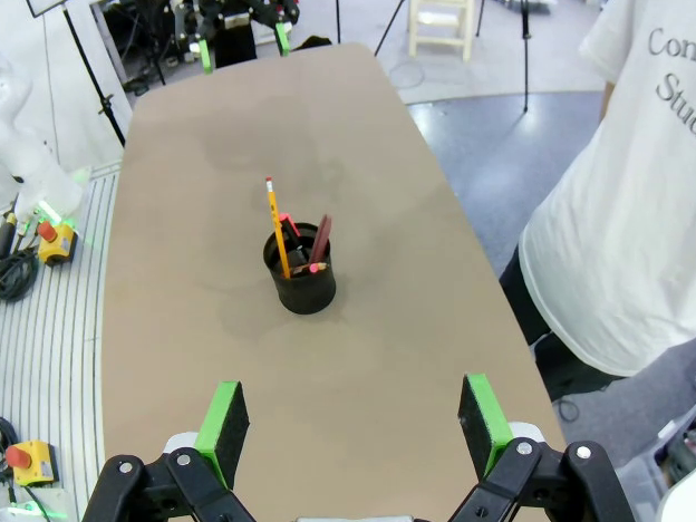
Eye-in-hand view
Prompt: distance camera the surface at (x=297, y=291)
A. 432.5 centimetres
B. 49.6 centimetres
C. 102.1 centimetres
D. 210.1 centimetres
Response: B

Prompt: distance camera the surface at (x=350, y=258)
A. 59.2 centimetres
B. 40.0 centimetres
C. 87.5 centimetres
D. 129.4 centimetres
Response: A

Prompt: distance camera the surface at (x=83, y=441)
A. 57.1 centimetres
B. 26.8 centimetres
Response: A

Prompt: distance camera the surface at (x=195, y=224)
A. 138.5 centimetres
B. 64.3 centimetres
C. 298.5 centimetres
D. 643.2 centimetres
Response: B

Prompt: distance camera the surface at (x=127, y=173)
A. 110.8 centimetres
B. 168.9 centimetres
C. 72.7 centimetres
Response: C

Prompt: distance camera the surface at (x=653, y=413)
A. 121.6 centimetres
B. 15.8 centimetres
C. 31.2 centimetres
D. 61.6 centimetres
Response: A

